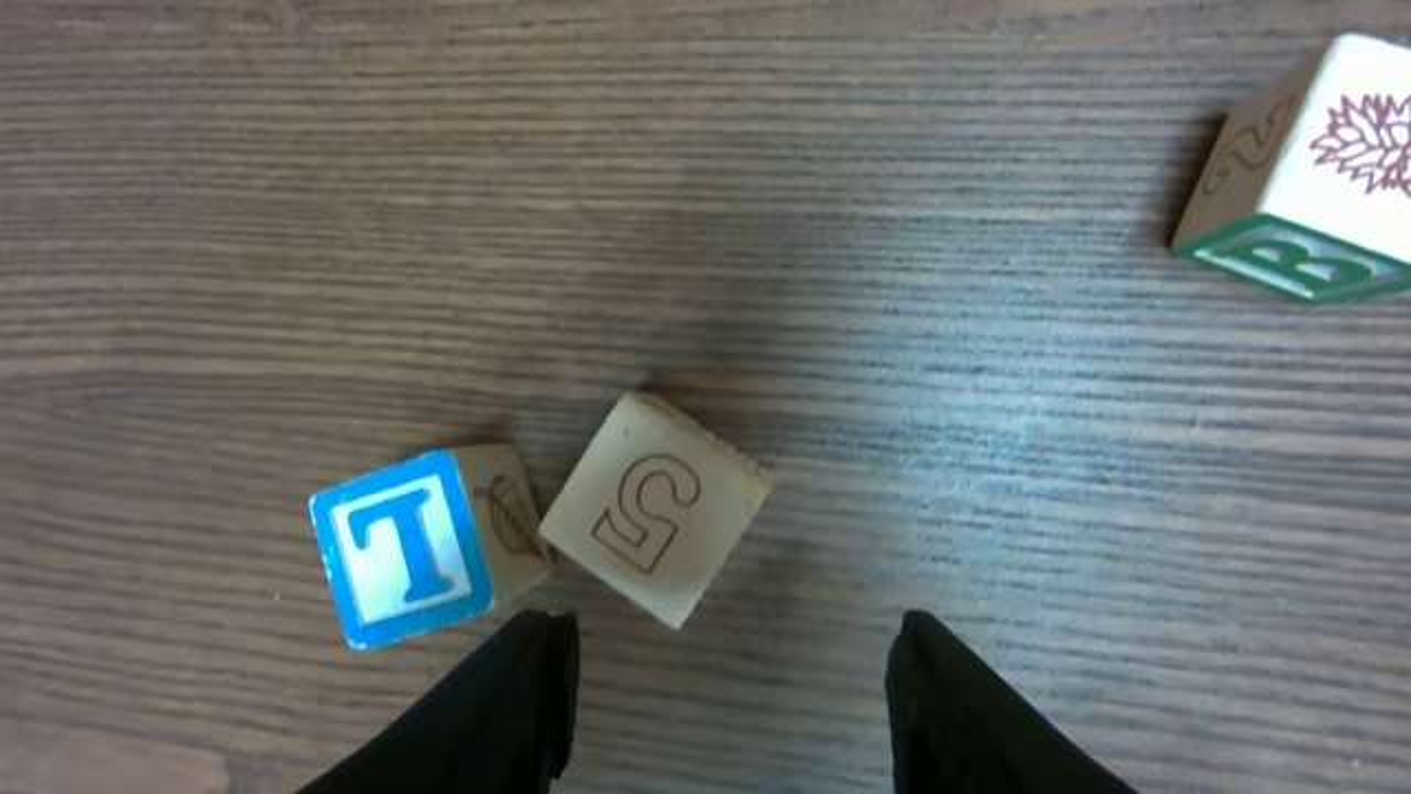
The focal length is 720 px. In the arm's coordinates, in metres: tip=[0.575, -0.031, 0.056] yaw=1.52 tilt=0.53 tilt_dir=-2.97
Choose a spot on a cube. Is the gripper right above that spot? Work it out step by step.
Cube: at (1295, 221)
Where the gripper would land: (736, 574)
Gap right in the image ≈ 0.090 m
Gap up in the image ≈ 0.063 m
Image right, in the arm's axes = (cos(yaw), sin(yaw)) = (cos(1.52), sin(1.52)) = (0.051, 0.999)
Image up, in the arm's axes = (-sin(yaw), cos(yaw)) = (-0.999, 0.051)
Move = gap right · image right + gap up · image up = 0.090 · (0.051, 0.999) + 0.063 · (-0.999, 0.051) = (-0.058, 0.093) m
New position = tip + move = (0.575, -0.031) + (-0.058, 0.093) = (0.517, 0.062) m
Distance to move = √((-0.058)² + 0.093²) = 0.110 m
Lined up (within 0.02 m)? 0.110 ≥ 0.02, so no
